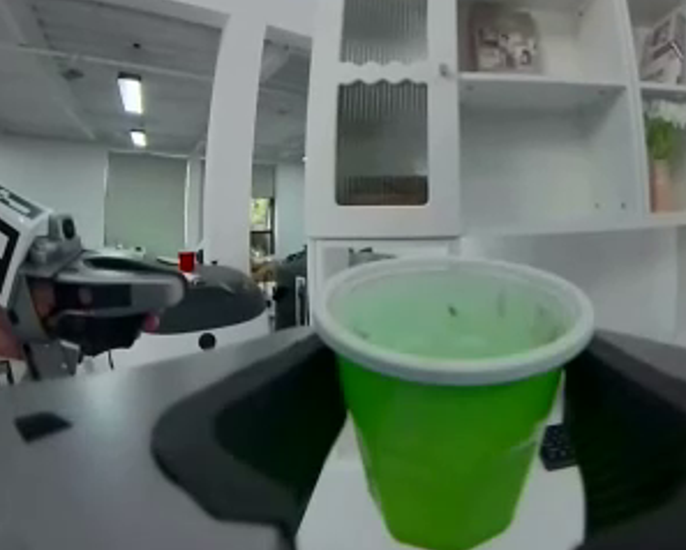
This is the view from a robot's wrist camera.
Depth-wise, which is further back, the cup seen at (446, 435) or the spot at (580, 72)? The farther one is the spot at (580, 72).
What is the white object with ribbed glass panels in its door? It is a cabinet.
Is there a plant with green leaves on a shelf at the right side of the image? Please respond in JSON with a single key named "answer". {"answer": "yes"}
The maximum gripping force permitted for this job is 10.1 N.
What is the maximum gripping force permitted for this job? The maximum permitted gripping force is 10.1 N.
How far would I have to move to get from the spot at (580, 176) to the cup seen at (446, 435) in a straight line in metres? The distance is about 0.958 metres.
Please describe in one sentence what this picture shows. A green cup with a white rim is held between the dark jaws of a gripper in a white room, with a cabinet and shelves behind it and another mechanical device at the left.
